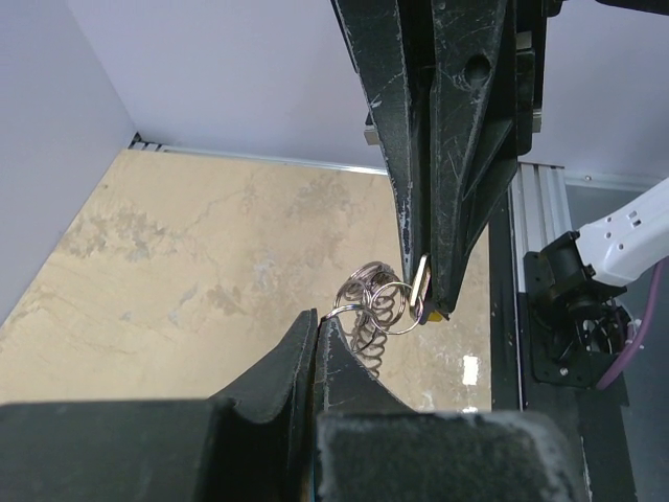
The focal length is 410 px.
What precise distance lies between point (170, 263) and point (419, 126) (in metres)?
0.588

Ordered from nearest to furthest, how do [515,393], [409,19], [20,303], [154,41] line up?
1. [409,19]
2. [515,393]
3. [20,303]
4. [154,41]

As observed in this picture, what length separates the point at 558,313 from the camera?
510mm

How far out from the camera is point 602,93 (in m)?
0.595

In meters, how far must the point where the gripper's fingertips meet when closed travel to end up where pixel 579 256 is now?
0.407

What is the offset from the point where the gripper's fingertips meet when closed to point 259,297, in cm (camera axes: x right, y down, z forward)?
(-11.3, 4.0, 45.9)

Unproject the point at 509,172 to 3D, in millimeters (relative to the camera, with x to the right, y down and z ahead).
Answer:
(69, -34, 166)

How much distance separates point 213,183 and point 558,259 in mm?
570

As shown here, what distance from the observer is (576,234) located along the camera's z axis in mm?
457

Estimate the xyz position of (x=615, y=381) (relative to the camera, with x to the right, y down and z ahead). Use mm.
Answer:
(348, 161, 512)

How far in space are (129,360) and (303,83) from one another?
503mm

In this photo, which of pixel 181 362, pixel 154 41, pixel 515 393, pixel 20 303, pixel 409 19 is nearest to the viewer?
pixel 409 19

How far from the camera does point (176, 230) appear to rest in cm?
68.2

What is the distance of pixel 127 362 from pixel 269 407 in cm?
57.8

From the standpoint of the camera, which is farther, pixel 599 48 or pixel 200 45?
pixel 200 45

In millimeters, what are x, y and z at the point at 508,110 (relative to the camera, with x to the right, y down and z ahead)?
(61, -53, 148)

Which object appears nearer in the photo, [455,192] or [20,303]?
[455,192]

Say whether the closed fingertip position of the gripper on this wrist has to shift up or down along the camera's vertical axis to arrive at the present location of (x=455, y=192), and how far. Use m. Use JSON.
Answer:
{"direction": "up", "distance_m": 0.045}

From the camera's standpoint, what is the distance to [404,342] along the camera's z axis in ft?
1.840

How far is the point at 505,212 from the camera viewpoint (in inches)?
26.75

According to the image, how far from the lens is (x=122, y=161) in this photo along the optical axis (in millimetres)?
778

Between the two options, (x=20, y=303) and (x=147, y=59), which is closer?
(x=20, y=303)

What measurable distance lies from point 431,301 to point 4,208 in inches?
26.96

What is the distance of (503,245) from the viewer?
64.4cm

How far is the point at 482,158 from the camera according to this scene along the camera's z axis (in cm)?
14.5

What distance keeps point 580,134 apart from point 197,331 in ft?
2.211

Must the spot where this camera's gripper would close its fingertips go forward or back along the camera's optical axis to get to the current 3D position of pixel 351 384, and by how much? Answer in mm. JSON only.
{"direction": "back", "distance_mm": 65}
